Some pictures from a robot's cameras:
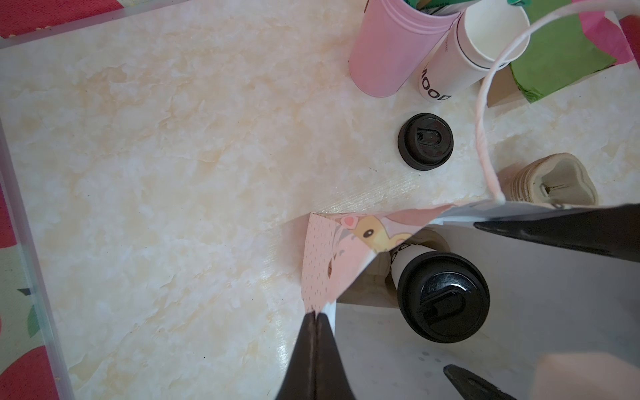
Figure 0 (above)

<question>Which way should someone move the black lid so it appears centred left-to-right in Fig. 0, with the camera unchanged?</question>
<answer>left</answer>
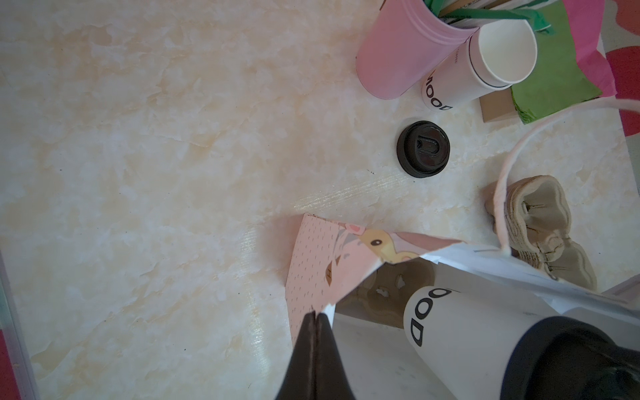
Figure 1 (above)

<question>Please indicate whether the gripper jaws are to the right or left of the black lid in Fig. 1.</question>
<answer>left</answer>
